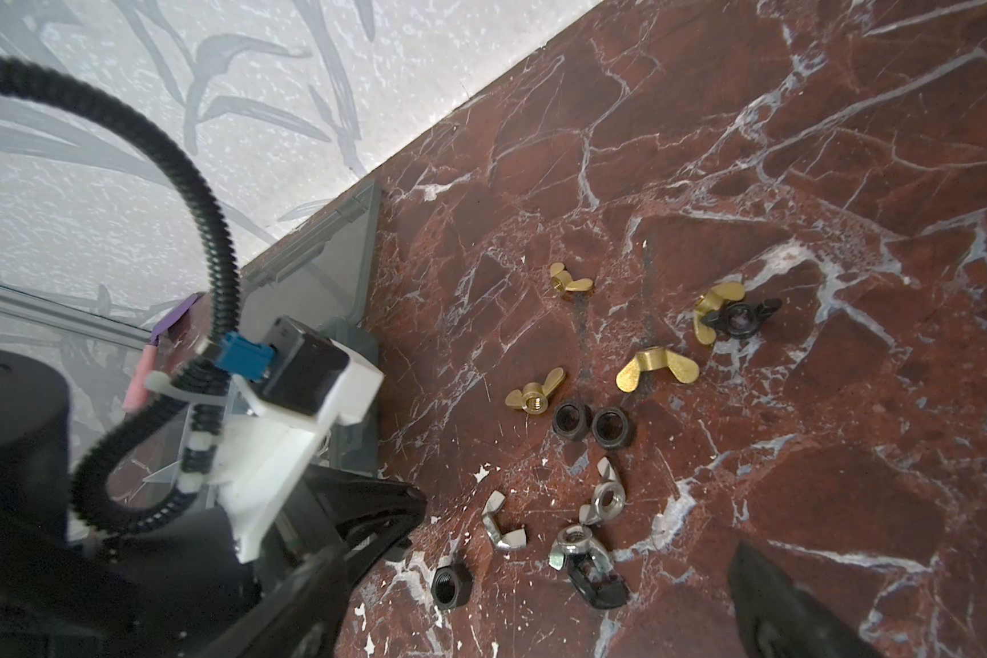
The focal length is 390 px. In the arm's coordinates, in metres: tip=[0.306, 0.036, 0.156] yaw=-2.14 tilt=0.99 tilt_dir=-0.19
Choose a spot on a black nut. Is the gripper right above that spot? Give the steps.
Black nut: pixel (614, 429)
Where the gripper would land: (661, 545)
Offset right in the picture ≈ -0.020 m
Offset up in the picture ≈ 0.061 m
Picture right, in the arm's axes = (cos(yaw), sin(yaw)) = (cos(-2.14), sin(-2.14)) = (-0.539, -0.842)
Picture up, in the arm's axes = (-sin(yaw), cos(yaw)) = (0.842, -0.539)
Move = offset right × picture right + offset up × picture up = -0.020 × (-0.539, -0.842) + 0.061 × (0.842, -0.539) = (0.062, -0.016) m
Target = tip + move = (0.306, 0.036) + (0.062, -0.016) = (0.368, 0.020) m
Distance to move = √(0.062² + (-0.016)²) = 0.064 m
Lined up (within 0.02 m)? 0.064 ≥ 0.02, so no
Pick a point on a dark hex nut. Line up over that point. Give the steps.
Dark hex nut: pixel (451, 588)
Where the gripper would land: (661, 545)
Offset right in the picture ≈ -0.141 m
Offset up in the picture ≈ -0.025 m
Picture right, in the arm's axes = (cos(yaw), sin(yaw)) = (cos(-2.14), sin(-2.14)) = (-0.539, -0.842)
Picture up, in the arm's axes = (-sin(yaw), cos(yaw)) = (0.842, -0.539)
Move = offset right × picture right + offset up × picture up = -0.141 × (-0.539, -0.842) + (-0.025) × (0.842, -0.539) = (0.055, 0.132) m
Target = tip + move = (0.306, 0.036) + (0.055, 0.132) = (0.361, 0.168) m
Distance to move = √(0.055² + 0.132²) = 0.143 m
Lined up already (within 0.02 m)? 0.143 ≥ 0.02, so no
